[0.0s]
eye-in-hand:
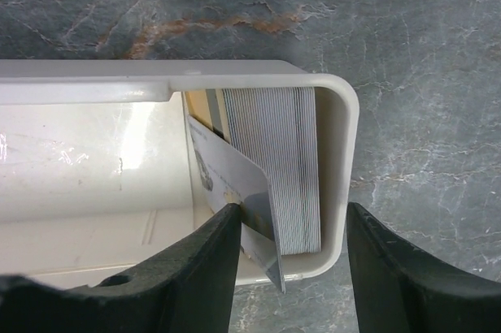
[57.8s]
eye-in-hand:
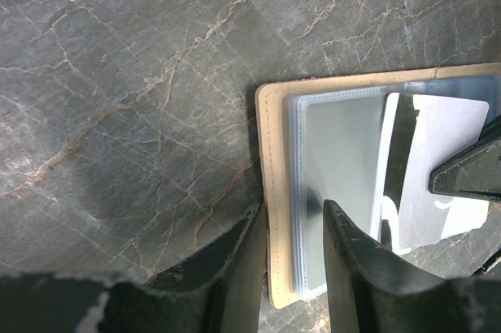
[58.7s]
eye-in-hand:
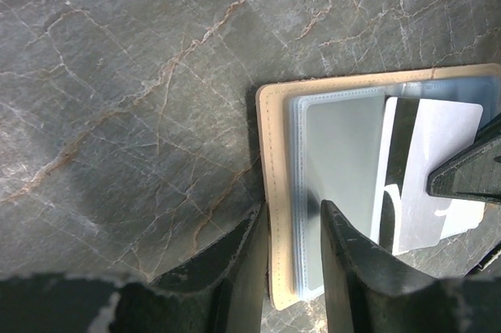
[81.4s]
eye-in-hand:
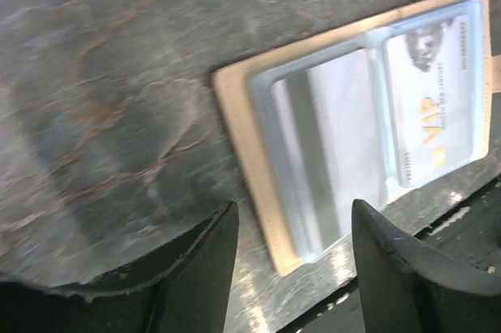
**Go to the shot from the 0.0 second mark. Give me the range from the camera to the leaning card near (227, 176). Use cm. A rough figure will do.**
15 cm

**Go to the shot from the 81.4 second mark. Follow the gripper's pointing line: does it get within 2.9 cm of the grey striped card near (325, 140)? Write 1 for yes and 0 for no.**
1

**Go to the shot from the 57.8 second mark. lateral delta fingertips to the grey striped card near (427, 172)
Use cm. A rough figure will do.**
right: 7 cm

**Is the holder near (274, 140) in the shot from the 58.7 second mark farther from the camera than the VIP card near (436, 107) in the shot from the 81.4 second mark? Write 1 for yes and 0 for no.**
0

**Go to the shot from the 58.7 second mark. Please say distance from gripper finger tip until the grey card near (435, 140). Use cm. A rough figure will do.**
8 cm

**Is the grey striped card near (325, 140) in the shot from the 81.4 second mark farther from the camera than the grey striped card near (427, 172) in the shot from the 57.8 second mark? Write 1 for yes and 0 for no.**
0

